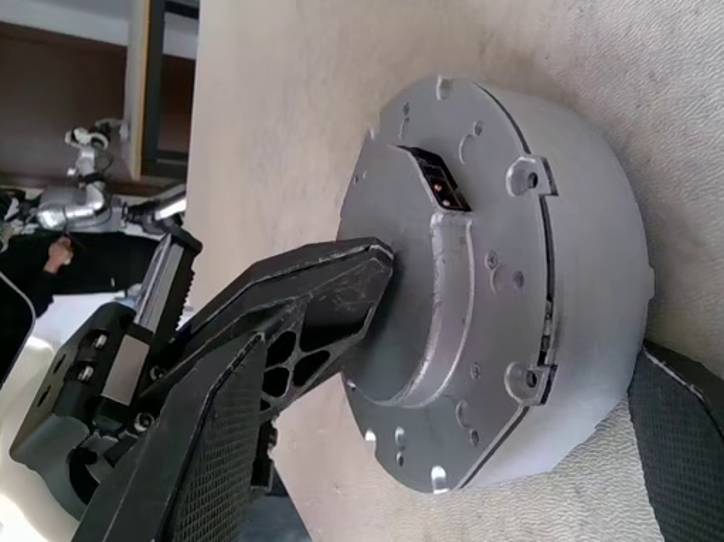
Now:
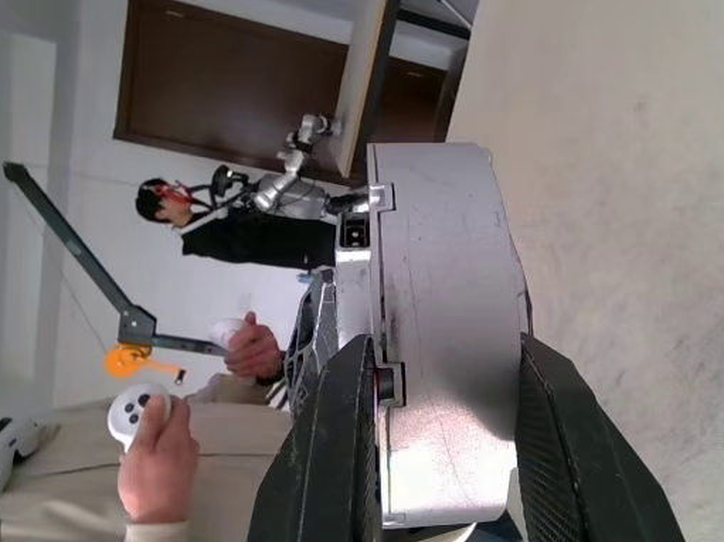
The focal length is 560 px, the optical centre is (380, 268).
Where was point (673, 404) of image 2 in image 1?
hidden
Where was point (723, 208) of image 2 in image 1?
[346, 63]
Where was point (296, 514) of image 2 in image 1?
on the gripper
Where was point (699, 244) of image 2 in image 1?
[336, 104]
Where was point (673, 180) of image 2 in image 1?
[320, 56]
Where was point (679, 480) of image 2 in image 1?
hidden
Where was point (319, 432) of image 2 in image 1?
on the gripper
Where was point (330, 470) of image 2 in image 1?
on the gripper
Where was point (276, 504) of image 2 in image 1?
on the gripper
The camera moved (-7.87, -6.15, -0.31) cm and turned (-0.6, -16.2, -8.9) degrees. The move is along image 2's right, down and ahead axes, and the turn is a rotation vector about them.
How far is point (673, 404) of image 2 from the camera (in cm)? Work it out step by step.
Match in image 1: hidden, so can't triangulate
Depth by eye ~ 24.5 cm
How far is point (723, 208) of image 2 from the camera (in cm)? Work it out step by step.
Match in image 1: (346, 63)
Lens distortion: small
Corrected for the turn = (346, 63) rotated by (0.6, 16.2, 8.9) degrees = (540, 59)
Shift in x = 540 - 723 = -183 px
Pixels from centre = 540 - 380 = 160 px
Depth = (focal length * move right - pixels from centre * move ahead) / shift = (560 * (-7.87) - 160 * (-0.31)) / (-183) = (-4407.2 - (-49.6)) / (-183) = -4357.6 / (-183) = 23.8 cm
